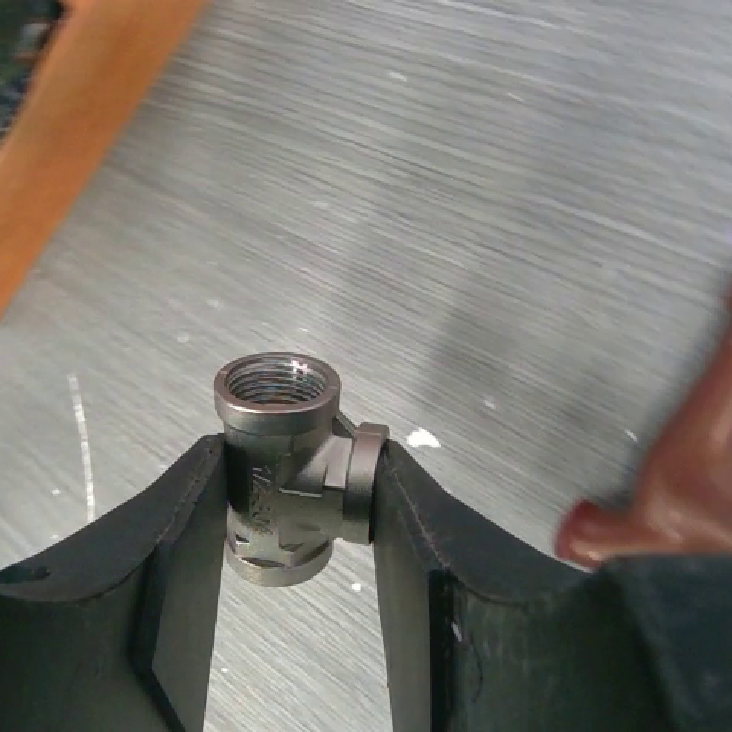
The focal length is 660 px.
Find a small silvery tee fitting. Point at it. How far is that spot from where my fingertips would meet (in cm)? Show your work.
Where the fingertips would meet: at (297, 454), depth: about 14.9 cm
Small silvery tee fitting: at (302, 468), depth: about 13.2 cm
Ahead = object depth - fingertip depth = 13.2 - 14.9 = -1.7 cm
Right of the fingertips: about 0.1 cm
Down from the fingertips: about 0.1 cm
Distance = sqrt(ahead^2 + right^2 + down^2) = sqrt((-1.7)^2 + 0.1^2 + 0.1^2) = 1.7 cm
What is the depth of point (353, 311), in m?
0.248
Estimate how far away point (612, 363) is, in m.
0.204
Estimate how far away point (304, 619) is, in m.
0.260
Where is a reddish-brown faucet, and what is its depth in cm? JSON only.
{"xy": [706, 496], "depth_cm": 17.1}
